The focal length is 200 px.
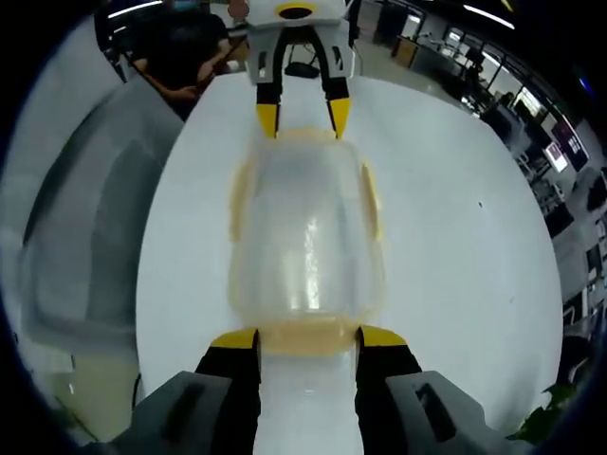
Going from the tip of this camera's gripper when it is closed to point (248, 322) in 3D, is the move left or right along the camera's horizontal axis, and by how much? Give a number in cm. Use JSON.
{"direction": "left", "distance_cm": 6.6}

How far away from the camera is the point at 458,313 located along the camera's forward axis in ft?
0.675

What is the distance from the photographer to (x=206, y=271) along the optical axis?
20.6 centimetres

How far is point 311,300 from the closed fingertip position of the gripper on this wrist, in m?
0.050

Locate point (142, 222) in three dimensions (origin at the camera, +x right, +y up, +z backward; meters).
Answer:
(-0.267, 0.017, -0.247)

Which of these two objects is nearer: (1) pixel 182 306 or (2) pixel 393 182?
(1) pixel 182 306

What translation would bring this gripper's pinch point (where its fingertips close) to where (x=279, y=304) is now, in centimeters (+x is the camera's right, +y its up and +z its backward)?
(-3.6, -1.1, -4.7)

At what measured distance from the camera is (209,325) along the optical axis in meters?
0.182

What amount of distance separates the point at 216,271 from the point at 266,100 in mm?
189

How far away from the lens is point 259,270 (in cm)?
18.6

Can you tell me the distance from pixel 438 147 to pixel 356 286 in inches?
15.35

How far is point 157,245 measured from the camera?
0.211 metres

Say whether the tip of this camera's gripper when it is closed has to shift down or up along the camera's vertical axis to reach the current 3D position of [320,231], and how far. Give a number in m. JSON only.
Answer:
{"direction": "up", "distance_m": 0.056}

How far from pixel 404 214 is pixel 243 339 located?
0.257m

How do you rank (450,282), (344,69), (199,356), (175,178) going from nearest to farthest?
(344,69) → (199,356) → (450,282) → (175,178)

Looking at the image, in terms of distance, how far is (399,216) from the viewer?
0.853 ft

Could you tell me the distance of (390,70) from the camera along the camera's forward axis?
2437 mm

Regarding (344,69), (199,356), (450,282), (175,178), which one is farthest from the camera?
(175,178)

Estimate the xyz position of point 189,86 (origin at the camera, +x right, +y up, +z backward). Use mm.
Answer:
(-456, 568, -524)

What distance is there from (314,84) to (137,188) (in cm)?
45.9

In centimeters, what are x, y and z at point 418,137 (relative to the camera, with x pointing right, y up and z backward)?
(24.6, 20.8, -35.6)

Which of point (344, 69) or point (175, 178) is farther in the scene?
point (175, 178)

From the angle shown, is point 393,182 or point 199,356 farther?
point 393,182

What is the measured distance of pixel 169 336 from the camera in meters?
0.168

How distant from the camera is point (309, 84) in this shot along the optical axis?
1.338 feet

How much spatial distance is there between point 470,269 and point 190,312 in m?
0.395

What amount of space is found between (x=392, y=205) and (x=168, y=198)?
1.066 feet
